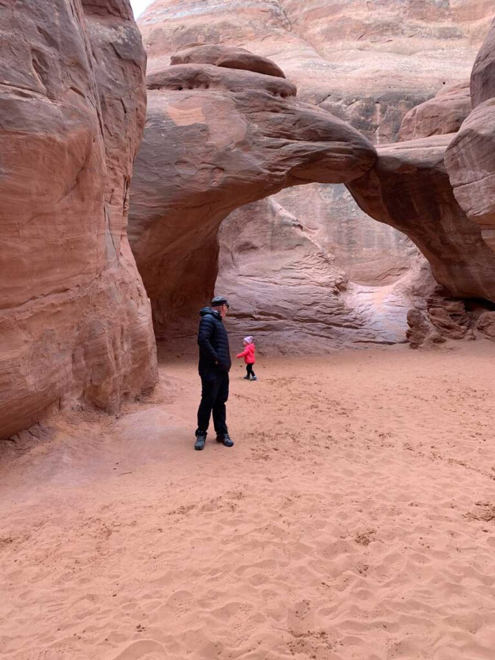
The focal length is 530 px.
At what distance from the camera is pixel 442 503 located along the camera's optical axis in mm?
4383

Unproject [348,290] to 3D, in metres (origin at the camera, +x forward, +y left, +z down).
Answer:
(19.09, -3.65, -1.43)

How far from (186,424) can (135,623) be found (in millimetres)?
3519

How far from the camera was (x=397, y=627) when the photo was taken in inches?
114

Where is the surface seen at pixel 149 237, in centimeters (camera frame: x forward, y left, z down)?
(1126, 208, -197)

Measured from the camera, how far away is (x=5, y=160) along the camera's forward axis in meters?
4.46

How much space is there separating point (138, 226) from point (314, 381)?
480 cm

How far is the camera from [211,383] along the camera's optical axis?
5.64 metres

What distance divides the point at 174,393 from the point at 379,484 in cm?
378

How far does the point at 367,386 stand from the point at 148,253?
5.59m

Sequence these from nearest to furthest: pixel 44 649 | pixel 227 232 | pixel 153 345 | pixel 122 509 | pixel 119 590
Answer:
pixel 44 649 < pixel 119 590 < pixel 122 509 < pixel 153 345 < pixel 227 232

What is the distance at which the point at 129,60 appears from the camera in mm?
7625

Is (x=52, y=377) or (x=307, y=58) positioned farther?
(x=307, y=58)

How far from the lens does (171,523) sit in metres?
3.95

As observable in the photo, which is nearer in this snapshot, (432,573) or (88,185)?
(432,573)

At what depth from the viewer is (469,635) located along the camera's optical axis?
2836 millimetres

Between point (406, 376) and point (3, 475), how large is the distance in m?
7.40

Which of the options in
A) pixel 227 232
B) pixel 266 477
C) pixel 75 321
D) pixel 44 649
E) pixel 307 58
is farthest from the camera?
pixel 307 58

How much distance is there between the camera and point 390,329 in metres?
15.7

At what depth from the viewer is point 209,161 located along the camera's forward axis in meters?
11.0

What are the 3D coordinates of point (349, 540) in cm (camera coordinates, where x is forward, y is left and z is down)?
(378, -73, 151)

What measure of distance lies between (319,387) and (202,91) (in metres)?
6.81

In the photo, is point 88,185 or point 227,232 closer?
point 88,185
